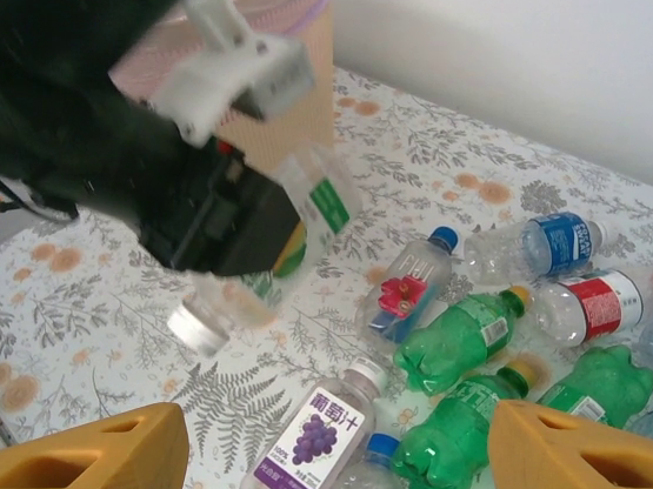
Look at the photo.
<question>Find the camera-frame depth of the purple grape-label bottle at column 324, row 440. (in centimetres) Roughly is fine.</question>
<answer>39</answer>
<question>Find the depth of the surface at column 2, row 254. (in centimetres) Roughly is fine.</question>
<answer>63</answer>
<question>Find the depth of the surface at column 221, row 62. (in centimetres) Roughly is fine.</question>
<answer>23</answer>
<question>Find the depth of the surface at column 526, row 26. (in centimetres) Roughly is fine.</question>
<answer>63</answer>
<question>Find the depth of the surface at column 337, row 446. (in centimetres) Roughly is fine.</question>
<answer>38</answer>
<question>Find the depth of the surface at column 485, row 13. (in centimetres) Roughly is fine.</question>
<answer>66</answer>
